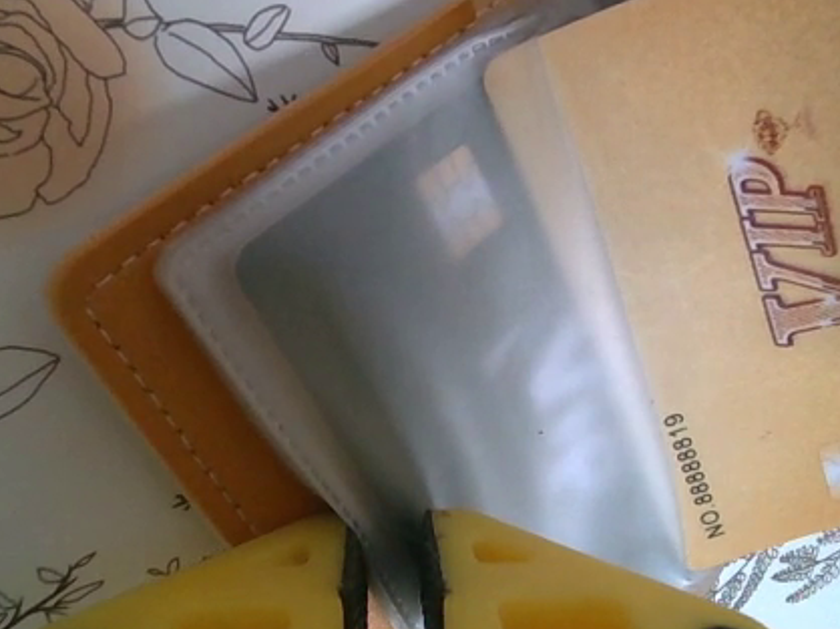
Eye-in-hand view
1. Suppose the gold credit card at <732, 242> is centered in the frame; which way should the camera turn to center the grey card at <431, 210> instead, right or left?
Left.
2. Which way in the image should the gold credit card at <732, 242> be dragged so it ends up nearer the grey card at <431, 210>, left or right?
Left.
